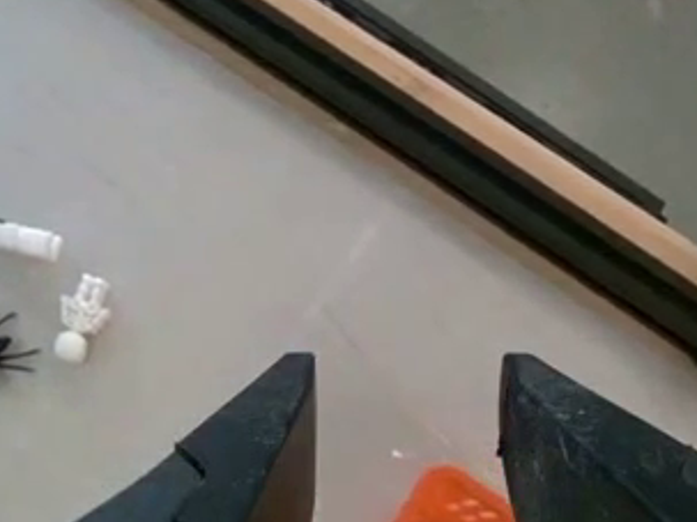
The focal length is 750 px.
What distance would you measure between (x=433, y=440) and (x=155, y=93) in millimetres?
189

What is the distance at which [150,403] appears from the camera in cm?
29.4

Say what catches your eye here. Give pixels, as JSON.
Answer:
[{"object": "dark frame rail", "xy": [546, 134]}]

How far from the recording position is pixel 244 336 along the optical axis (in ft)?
0.990

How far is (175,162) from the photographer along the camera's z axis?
0.320m

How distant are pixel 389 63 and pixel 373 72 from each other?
0.034ft

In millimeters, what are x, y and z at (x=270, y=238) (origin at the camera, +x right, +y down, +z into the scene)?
(-32, -10, 313)

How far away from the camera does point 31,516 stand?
0.927ft

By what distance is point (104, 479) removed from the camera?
0.941 feet

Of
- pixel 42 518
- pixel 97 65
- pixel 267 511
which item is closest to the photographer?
pixel 267 511

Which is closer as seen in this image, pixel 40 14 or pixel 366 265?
pixel 366 265

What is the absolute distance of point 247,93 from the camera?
1.078 feet

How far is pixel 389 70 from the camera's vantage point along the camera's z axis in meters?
0.324

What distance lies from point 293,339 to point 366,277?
3.9 cm

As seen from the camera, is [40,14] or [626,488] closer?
[626,488]

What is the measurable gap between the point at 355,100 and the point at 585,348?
141 millimetres

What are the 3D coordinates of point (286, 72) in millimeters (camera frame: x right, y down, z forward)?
(-27, -82, 325)

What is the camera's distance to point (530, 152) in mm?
318
